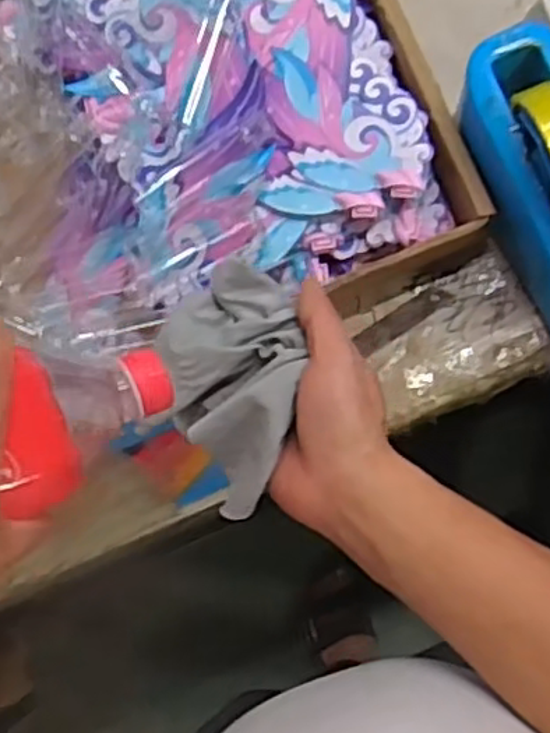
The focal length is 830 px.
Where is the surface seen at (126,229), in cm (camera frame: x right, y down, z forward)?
(-10.0, -9.4, 59.3)

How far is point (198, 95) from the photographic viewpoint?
0.57 metres

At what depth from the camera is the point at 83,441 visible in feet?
2.00

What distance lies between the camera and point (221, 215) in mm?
556

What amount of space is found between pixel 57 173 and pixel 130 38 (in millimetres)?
105

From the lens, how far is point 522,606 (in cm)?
35.4

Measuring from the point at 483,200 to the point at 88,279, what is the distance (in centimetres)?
27.8

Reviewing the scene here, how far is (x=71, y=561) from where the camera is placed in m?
0.59

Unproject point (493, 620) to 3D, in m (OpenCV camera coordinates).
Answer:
(0.098, 0.114, 0.359)

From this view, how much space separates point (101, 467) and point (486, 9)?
0.43 m

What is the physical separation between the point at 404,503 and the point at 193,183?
288 millimetres

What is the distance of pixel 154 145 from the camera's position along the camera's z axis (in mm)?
574

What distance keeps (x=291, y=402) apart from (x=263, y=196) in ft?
0.64

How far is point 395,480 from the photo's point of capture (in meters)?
0.39

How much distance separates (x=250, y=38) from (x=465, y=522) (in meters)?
0.37

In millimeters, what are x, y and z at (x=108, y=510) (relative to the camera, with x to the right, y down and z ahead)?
(-114, 101, 596)

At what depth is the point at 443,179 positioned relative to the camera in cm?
57.0

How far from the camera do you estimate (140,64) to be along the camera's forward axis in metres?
0.58
